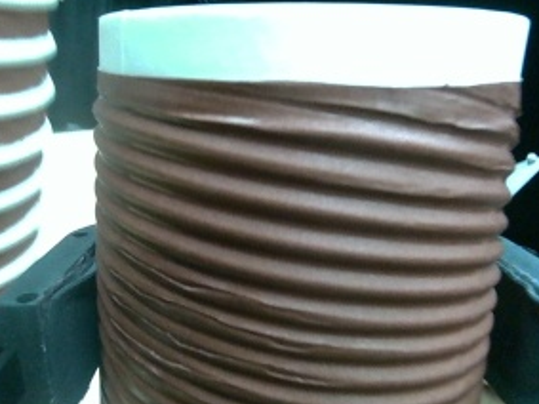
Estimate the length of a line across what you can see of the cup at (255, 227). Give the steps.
Physical size ≈ 6.2 cm
Edge pixels: (98, 227), (503, 227)
Size in pixels = 503 - 98 = 405 px
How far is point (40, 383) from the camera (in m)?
0.07
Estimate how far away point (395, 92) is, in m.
0.05
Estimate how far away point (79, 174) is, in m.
0.48
